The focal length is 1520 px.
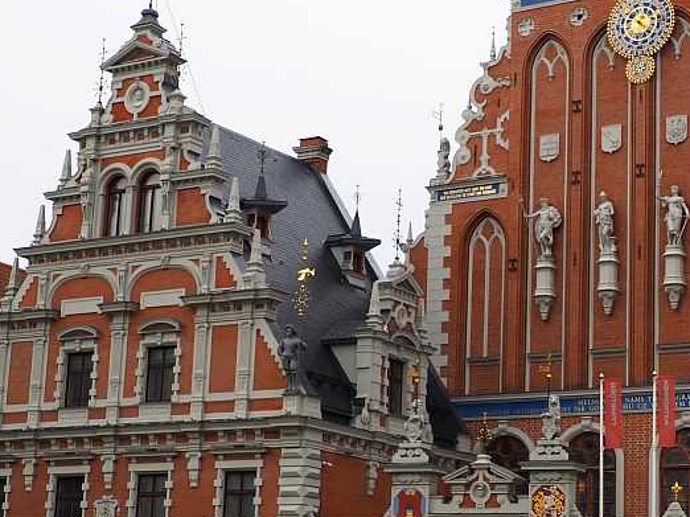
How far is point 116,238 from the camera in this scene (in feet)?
127

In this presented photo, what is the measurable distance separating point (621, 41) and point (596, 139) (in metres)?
2.65

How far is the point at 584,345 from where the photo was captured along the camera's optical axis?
38365 mm

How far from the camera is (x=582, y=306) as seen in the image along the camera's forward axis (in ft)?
127

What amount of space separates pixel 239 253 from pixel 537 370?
328 inches

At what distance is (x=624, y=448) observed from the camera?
36.9 meters

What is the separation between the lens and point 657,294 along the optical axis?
123 feet

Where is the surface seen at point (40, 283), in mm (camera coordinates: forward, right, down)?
(40358, -7980, 661)

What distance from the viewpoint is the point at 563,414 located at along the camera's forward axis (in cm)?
3814

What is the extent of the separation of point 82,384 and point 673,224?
15512mm

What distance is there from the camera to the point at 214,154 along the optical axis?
37.9 metres

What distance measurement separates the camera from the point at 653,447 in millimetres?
34903

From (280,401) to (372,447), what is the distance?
3.11 meters

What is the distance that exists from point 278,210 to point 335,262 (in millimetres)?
3150

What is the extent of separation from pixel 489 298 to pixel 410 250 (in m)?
3.11

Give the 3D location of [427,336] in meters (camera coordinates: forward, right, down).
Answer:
(40.43, 2.21, 2.08)

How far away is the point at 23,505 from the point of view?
39.1 meters

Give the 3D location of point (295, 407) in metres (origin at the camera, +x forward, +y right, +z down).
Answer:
(34.71, -1.13, 3.41)
